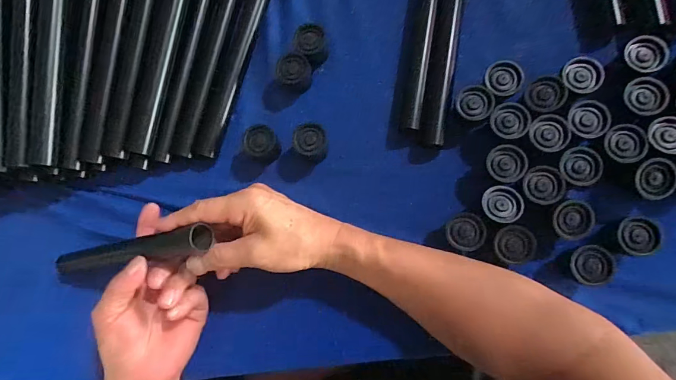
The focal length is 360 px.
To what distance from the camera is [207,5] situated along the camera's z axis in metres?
0.413

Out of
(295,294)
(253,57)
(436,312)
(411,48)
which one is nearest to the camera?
(436,312)

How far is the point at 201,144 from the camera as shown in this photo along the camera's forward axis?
398 mm

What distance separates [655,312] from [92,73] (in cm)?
75.3

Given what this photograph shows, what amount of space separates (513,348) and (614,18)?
0.322 m

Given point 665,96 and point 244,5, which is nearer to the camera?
point 665,96

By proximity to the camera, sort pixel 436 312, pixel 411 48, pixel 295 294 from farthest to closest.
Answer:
pixel 295 294 > pixel 411 48 > pixel 436 312

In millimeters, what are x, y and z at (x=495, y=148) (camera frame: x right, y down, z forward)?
(147, -39, 335)

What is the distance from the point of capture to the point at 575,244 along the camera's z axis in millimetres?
317

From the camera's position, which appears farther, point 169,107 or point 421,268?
point 169,107

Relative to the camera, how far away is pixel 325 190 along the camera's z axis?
388mm

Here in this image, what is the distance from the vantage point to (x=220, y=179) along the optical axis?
0.404 m

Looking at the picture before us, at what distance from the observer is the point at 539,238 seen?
0.320 meters

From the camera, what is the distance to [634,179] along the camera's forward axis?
1.016 feet

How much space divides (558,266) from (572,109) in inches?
5.64

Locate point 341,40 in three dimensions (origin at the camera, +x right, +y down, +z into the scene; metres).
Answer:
(0.004, -0.169, 0.405)

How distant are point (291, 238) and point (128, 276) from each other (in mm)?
146

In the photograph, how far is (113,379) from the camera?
311mm

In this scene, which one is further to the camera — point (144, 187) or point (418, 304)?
point (144, 187)

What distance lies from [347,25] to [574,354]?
1.229 feet

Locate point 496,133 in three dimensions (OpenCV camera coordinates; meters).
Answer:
(0.149, -0.053, 0.336)

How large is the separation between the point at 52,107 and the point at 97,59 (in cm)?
7.0

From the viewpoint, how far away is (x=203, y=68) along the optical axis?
40.4 cm
